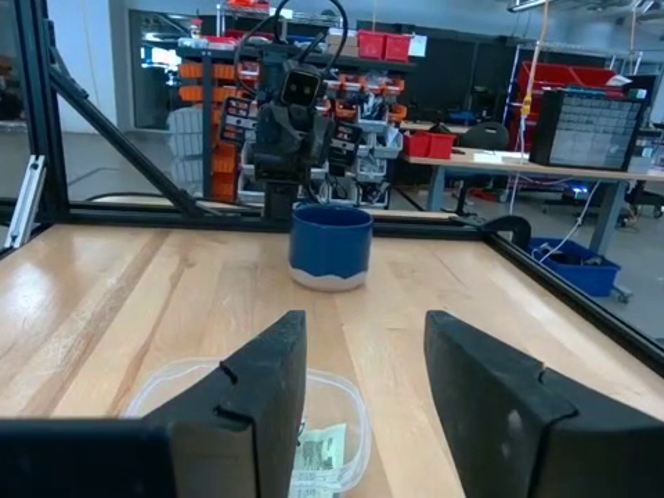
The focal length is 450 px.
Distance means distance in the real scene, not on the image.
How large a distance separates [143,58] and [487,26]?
3.646 meters

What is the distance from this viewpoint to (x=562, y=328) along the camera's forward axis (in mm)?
509

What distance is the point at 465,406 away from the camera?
8.2cm

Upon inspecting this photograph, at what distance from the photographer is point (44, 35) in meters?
0.623

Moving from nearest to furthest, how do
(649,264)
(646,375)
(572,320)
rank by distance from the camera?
(646,375) → (572,320) → (649,264)

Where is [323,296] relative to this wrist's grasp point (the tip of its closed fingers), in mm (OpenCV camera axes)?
(-19, 37, 425)

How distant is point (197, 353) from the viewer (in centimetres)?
40.1

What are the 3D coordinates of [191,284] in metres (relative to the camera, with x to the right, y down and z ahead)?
(-0.171, 0.043, 0.537)

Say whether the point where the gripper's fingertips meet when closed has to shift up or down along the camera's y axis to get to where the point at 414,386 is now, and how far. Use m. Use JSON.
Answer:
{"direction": "down", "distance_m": 0.099}

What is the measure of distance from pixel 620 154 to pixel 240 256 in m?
2.486

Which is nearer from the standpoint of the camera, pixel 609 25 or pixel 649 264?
pixel 649 264

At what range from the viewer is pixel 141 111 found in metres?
4.942

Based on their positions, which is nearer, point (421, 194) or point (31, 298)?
point (31, 298)

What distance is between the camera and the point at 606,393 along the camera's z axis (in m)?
0.397

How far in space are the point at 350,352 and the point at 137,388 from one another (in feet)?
0.623

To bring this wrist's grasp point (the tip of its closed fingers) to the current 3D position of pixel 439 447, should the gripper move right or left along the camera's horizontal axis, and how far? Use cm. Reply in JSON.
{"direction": "right", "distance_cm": 6.9}

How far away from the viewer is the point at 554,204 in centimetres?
459.2

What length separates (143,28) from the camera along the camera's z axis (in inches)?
185.77

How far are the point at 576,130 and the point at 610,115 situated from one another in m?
0.187

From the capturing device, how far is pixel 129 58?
4773mm

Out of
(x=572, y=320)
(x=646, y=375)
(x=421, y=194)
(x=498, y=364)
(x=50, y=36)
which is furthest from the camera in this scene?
(x=421, y=194)

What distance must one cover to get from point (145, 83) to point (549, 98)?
13.809 feet

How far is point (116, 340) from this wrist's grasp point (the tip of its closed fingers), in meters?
0.371

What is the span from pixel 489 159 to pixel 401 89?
0.626 m

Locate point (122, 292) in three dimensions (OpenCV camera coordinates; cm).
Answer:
(-24.1, 5.0, 50.2)

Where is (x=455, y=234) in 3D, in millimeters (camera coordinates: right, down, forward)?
(216, -25, 785)

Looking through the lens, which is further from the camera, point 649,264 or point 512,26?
point 512,26
